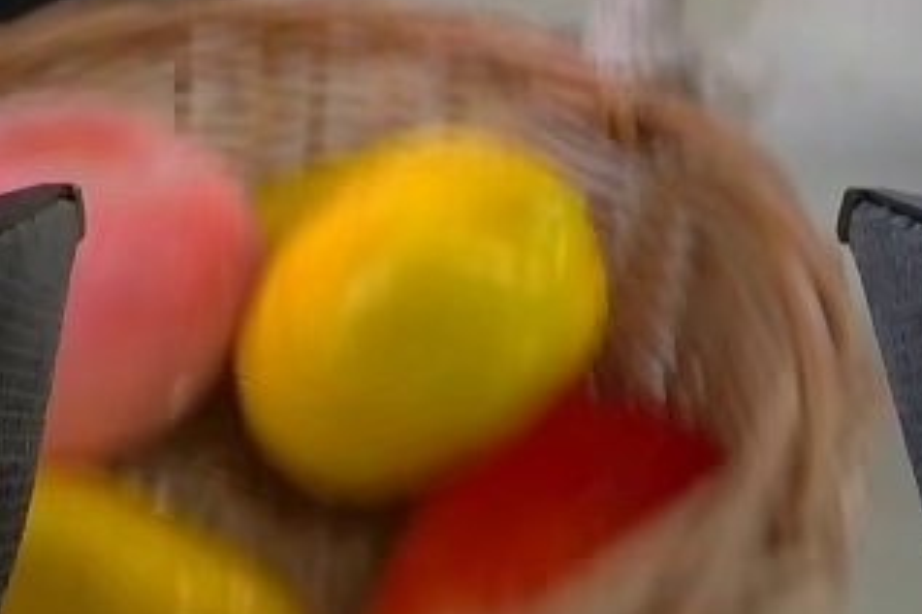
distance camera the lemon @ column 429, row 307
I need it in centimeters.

18.7 cm.

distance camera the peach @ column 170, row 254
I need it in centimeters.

20.9 cm.

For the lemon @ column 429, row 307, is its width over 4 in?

No.

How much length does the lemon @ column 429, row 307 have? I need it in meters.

0.072 m.

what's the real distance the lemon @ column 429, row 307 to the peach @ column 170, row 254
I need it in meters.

0.051 m.

